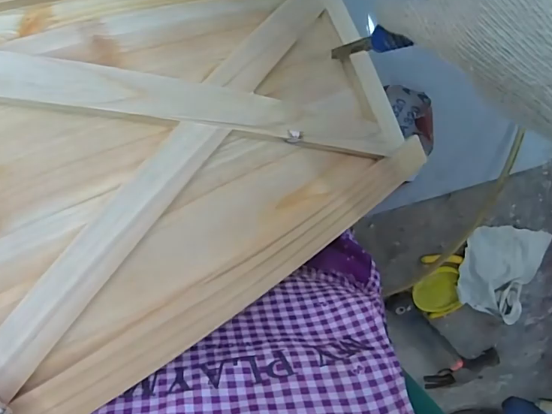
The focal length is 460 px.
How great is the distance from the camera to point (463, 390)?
774mm

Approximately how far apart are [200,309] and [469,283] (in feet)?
1.578

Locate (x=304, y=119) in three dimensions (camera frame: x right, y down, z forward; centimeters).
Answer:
(1.9, -5.7, 30.1)

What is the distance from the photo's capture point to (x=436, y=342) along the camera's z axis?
26.59 inches

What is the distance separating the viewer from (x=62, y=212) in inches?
8.15

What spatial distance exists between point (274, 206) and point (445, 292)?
443 mm

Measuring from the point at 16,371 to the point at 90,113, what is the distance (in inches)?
5.37

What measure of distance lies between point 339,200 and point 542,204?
0.389 m

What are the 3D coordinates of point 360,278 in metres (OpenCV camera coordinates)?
(0.088, 0.074, 0.470)

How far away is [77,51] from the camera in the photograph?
22.2 cm

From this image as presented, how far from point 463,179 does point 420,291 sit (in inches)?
7.34

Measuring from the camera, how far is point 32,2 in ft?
0.678

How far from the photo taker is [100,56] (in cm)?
23.1

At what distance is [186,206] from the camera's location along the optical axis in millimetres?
255

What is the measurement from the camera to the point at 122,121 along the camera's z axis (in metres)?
0.236

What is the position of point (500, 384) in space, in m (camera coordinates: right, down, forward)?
(0.427, 0.330, 0.747)

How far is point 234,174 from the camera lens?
27.6cm
